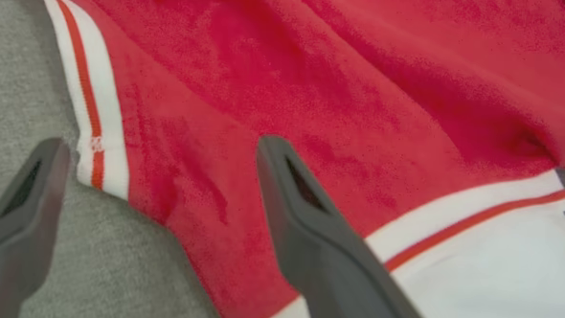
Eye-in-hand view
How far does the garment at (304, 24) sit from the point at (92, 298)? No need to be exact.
approx 124 millimeters
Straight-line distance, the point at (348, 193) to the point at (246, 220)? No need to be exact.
Estimated: 44 millimeters.
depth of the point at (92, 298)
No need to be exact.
122 millimeters, roughly.
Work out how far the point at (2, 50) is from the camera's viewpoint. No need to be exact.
Roughly 147 millimeters.
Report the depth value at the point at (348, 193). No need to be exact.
Looks like 173 millimeters.
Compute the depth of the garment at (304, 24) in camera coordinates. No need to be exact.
The garment at (304, 24) sits about 184 millimeters away.
